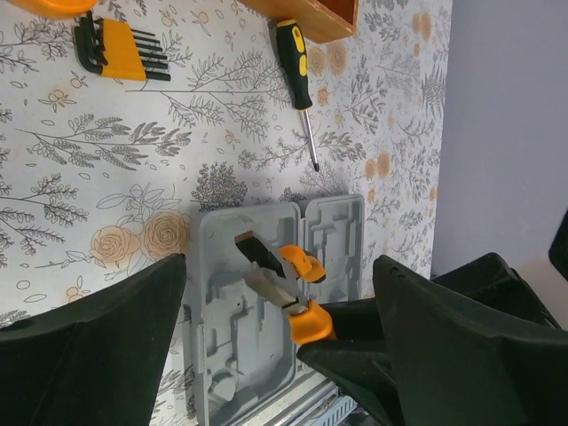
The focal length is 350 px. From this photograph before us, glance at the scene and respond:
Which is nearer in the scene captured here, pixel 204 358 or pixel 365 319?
pixel 365 319

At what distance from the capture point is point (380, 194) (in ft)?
1.71

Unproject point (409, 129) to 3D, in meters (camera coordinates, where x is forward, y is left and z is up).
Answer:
(0.573, -0.206, 0.147)

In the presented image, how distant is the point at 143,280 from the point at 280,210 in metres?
0.23

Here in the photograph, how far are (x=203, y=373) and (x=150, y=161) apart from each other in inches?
7.14

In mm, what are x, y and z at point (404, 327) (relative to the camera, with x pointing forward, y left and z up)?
(112, -38, -36)

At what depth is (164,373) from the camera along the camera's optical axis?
0.28 meters

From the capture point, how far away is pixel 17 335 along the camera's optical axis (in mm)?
64

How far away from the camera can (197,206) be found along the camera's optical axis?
288mm

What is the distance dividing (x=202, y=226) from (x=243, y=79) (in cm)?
13.9

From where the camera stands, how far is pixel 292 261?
18.9 centimetres

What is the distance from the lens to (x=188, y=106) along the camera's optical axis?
0.27 m

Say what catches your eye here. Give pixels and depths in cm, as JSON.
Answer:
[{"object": "black-and-yellow screwdriver", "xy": [297, 71], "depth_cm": 33.1}]

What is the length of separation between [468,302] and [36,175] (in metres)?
0.23

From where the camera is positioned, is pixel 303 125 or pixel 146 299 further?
pixel 303 125

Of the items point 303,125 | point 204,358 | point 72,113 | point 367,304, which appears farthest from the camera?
point 303,125

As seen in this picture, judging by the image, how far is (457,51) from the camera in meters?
0.69

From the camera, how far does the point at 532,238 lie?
648mm
